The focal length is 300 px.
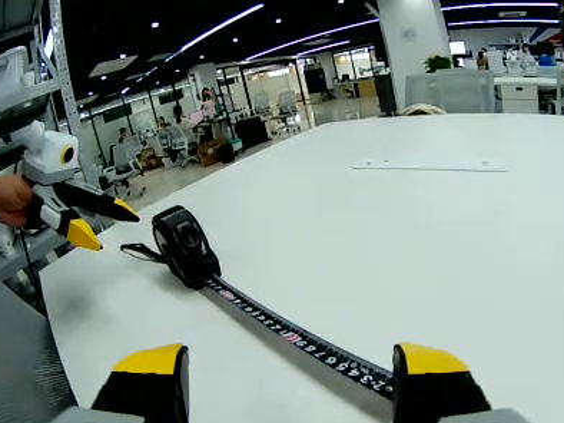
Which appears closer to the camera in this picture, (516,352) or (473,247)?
(516,352)

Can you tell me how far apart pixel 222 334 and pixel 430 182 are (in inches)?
14.66

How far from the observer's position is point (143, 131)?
17.365 feet

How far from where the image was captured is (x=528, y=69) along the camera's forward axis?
10.423ft

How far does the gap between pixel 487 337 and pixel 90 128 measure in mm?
6153

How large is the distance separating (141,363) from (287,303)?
0.197 metres

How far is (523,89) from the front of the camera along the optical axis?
2094 mm

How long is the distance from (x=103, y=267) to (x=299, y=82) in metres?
5.415

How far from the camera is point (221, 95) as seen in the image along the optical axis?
5393 millimetres

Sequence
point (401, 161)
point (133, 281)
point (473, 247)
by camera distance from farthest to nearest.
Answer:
point (401, 161) > point (133, 281) > point (473, 247)

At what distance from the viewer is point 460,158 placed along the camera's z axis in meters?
0.492

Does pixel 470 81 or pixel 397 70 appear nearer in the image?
pixel 470 81

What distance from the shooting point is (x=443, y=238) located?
0.294m

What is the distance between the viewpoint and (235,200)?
1.922 feet

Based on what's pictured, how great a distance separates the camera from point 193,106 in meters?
5.507

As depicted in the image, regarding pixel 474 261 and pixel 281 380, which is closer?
pixel 281 380

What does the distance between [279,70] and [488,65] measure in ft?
12.503

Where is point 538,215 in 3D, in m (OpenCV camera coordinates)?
(0.305, 0.007, 0.266)

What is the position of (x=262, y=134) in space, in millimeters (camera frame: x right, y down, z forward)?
(-326, -1284, 4934)

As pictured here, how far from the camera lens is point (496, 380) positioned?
0.437ft

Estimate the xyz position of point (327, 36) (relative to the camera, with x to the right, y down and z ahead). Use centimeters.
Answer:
(84.3, -334.9, 509.0)

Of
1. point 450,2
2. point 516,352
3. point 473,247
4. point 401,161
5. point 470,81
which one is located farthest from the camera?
point 450,2

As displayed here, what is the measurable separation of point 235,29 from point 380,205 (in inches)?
232.51
